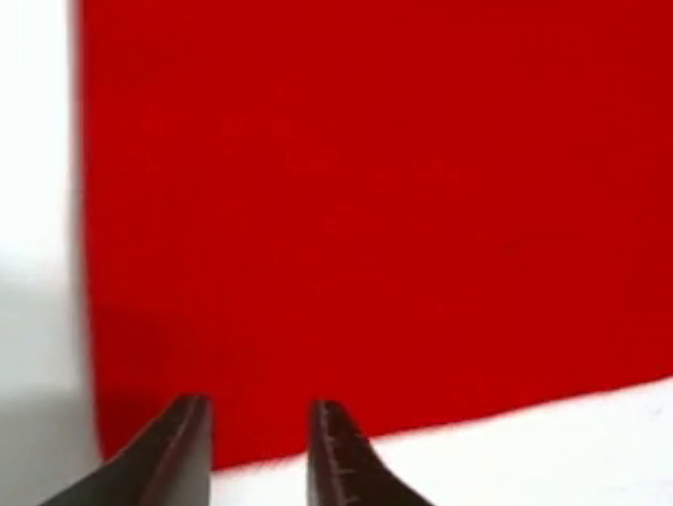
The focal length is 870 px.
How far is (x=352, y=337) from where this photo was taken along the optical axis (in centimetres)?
21.3

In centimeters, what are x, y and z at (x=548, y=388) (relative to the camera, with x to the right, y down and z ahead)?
(6.1, 3.9, 25.0)

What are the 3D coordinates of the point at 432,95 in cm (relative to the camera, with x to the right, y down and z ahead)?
(2.2, -3.7, 20.8)

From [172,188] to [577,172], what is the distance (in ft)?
0.370

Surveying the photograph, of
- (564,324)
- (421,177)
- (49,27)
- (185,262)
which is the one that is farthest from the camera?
(564,324)

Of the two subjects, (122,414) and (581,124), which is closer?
(122,414)

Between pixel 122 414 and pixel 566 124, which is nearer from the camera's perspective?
pixel 122 414

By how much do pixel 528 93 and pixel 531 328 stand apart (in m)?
0.064

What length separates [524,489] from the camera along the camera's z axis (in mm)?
256

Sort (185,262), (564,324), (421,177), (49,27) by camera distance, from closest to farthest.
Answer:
(49,27), (185,262), (421,177), (564,324)

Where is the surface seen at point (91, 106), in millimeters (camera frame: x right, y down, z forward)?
(-48, -28, 169)

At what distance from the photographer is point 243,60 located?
0.601 ft

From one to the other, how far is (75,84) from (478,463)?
150 mm

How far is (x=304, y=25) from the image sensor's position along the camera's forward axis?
0.188 m

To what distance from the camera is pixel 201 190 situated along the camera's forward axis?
7.27 inches

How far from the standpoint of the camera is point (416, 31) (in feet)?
0.664

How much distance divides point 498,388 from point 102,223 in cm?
12.1

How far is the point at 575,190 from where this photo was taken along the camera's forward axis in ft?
0.778

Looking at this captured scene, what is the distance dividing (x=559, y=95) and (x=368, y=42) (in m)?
0.059

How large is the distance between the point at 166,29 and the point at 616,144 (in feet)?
0.424

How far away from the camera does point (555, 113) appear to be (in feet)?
0.747

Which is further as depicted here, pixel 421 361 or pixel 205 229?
pixel 421 361

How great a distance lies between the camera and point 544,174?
0.230 meters
